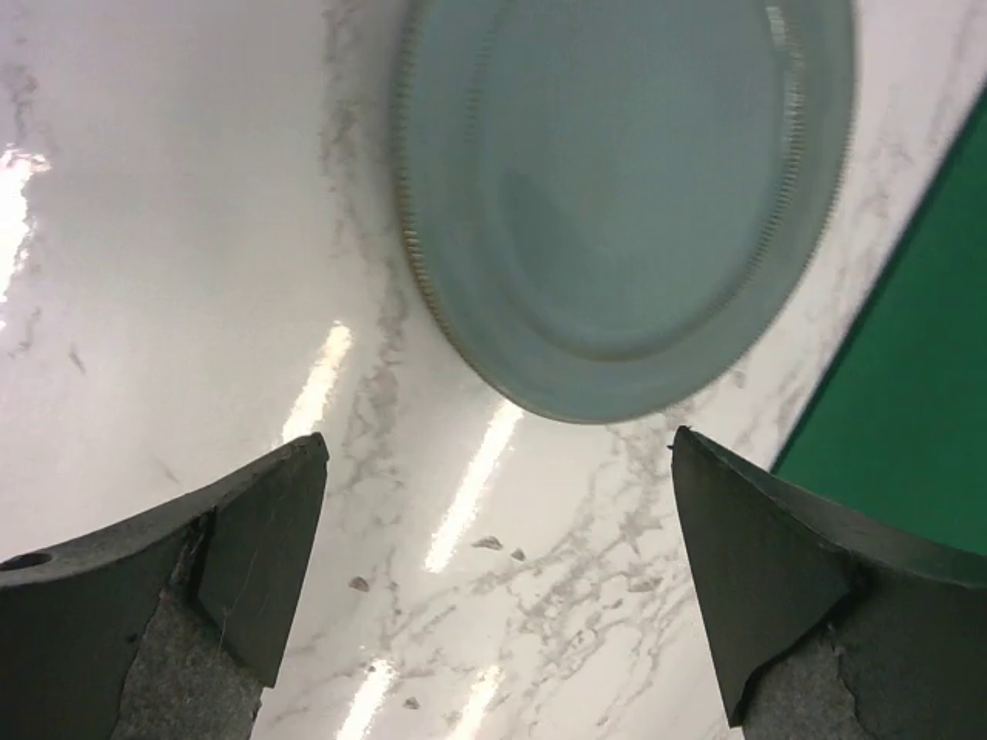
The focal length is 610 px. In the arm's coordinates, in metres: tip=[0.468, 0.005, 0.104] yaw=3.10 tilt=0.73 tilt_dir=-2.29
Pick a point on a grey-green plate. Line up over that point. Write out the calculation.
Grey-green plate: pixel (617, 202)
Going straight down, the gripper lands at: (379, 355)
Error right in the picture ≈ 0.101 m
Error up in the picture ≈ 0.052 m
Picture right, in the arm's axes = (cos(yaw), sin(yaw)) = (cos(3.10), sin(3.10)) = (-0.999, 0.042)
Picture up, in the arm's axes = (-sin(yaw), cos(yaw)) = (-0.042, -0.999)
Move = error right × picture right + error up × picture up = 0.101 × (-0.999, 0.042) + 0.052 × (-0.042, -0.999) = (-0.103, -0.048) m
Goal = tip + move = (0.468, 0.005) + (-0.103, -0.048) = (0.365, -0.043) m
Length of the move = √((-0.103)² + (-0.048)²) = 0.114 m
Already lined up (within 0.02 m)? 0.114 ≥ 0.02, so no
